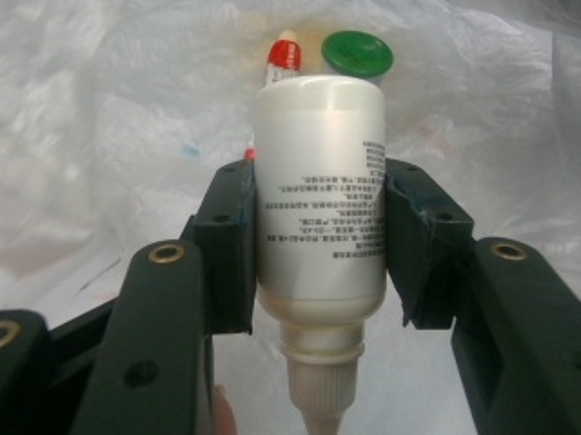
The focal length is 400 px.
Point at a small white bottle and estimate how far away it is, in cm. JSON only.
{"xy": [318, 113], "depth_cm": 7.8}
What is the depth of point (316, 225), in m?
0.077
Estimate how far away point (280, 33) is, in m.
0.303
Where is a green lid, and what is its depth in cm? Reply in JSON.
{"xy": [356, 53], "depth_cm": 21.2}
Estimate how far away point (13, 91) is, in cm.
23.4
